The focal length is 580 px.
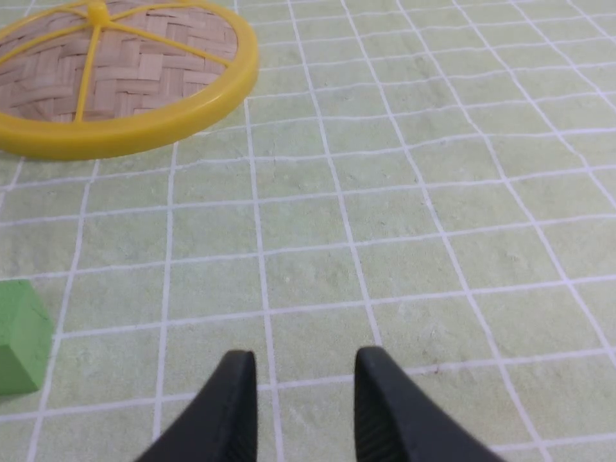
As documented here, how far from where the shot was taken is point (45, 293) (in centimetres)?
28.6

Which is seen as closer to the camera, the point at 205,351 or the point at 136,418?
the point at 136,418

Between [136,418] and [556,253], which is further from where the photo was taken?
[556,253]

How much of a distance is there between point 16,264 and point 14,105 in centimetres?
13.8

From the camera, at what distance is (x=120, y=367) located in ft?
0.834

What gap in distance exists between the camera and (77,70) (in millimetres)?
397

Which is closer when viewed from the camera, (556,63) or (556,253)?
(556,253)

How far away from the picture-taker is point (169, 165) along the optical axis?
362 mm

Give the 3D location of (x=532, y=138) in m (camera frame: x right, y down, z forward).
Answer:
(0.142, -0.058, 0.379)

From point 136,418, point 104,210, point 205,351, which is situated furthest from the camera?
point 104,210

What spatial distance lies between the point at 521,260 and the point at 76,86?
0.299 metres

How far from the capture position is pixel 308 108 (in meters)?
0.411

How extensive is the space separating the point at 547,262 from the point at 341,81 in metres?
0.212

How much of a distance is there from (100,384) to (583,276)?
23.2 centimetres

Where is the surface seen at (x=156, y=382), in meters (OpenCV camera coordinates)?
(-0.065, 0.065, 0.248)

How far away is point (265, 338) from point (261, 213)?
8.7 centimetres

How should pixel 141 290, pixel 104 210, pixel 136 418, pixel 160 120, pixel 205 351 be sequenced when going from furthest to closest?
pixel 160 120 → pixel 104 210 → pixel 141 290 → pixel 205 351 → pixel 136 418

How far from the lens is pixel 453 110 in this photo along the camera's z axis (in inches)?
15.90

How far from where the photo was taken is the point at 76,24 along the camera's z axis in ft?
1.413

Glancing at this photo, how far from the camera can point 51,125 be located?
1.207 feet

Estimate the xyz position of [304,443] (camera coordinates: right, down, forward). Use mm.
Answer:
(-1, 84, 228)

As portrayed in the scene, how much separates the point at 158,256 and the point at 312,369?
0.350 ft

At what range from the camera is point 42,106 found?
14.94 inches
